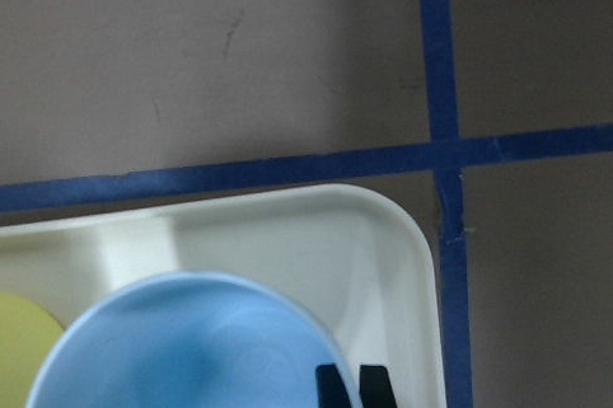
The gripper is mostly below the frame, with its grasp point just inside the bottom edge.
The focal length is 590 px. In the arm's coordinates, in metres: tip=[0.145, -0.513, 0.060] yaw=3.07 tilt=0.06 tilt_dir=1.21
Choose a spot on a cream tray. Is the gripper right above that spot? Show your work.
Cream tray: pixel (277, 233)
Going straight down, the gripper lands at: (343, 313)
Offset right in the image: about -0.023 m
Offset up in the image: about 0.032 m
Image right, in the arm's axes = (cos(yaw), sin(yaw)) = (cos(3.07), sin(3.07)) = (-0.997, 0.072)
Image up, in the arm's axes = (-sin(yaw), cos(yaw)) = (-0.072, -0.997)
Move = offset right * image right + offset up * image up = -0.023 * (-0.997, 0.072) + 0.032 * (-0.072, -0.997) = (0.021, -0.034) m
Goal = tip + move = (0.145, -0.513) + (0.021, -0.034) = (0.166, -0.547) m
Distance to move = sqrt(0.021^2 + (-0.034)^2) = 0.040 m
Lined up (within 0.02 m)? 0.040 >= 0.02, so no
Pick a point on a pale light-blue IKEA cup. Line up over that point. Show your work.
Pale light-blue IKEA cup: pixel (188, 378)
Going straight down, the gripper lands at: (343, 313)
Offset right in the image: about -0.052 m
Offset up in the image: about -0.011 m
Image right, in the arm's axes = (cos(yaw), sin(yaw)) = (cos(3.07), sin(3.07)) = (-0.997, 0.072)
Image up, in the arm's axes = (-sin(yaw), cos(yaw)) = (-0.072, -0.997)
Move = offset right * image right + offset up * image up = -0.052 * (-0.997, 0.072) + (-0.011) * (-0.072, -0.997) = (0.053, 0.007) m
Goal = tip + move = (0.145, -0.513) + (0.053, 0.007) = (0.198, -0.506) m
Distance to move = sqrt(0.053^2 + 0.007^2) = 0.053 m
Already lined up (within 0.02 m)? 0.053 >= 0.02, so no
